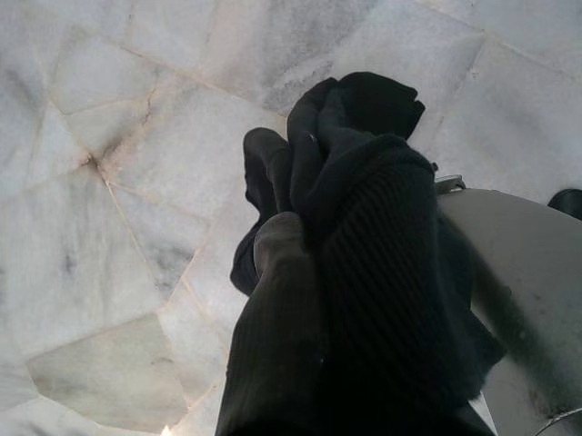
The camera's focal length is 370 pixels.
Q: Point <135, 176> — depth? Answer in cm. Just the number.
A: 67.1
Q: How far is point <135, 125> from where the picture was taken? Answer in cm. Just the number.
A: 65.7
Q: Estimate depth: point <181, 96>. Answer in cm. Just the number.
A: 63.0
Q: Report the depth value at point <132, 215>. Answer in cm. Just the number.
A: 68.4
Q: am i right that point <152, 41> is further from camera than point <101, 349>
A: nope
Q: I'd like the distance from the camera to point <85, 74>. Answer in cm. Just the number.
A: 67.1
